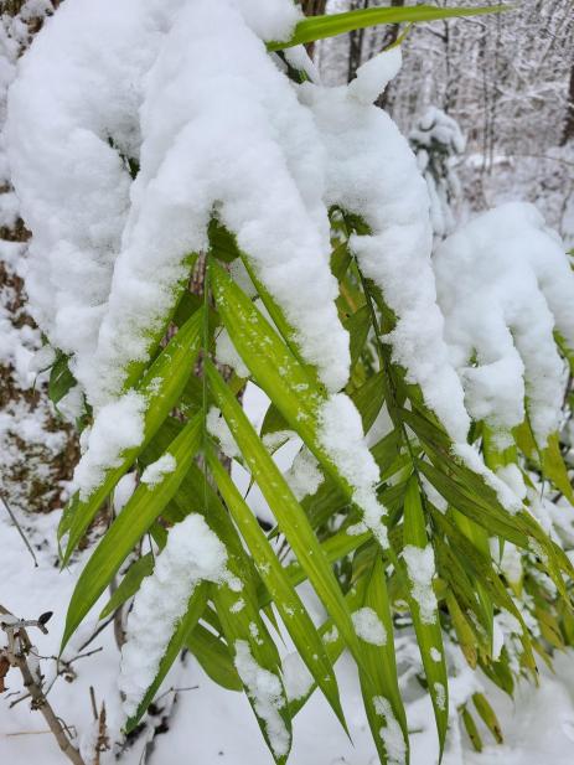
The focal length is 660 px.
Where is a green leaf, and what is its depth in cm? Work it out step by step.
Location: (285, 510)
Edge pixels: (206, 363), (360, 661)
Span in pixels = sqrt((360 - 206)^2 + (661 - 363)^2) = 335 px
Actual span: about 30.0 cm
Distance from the camera = focal length * actual span / span in pixels = 660 * 30.0 / 335 = 59.1 cm
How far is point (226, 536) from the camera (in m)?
0.670
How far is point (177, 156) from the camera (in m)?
0.578
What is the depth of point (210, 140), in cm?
57.9
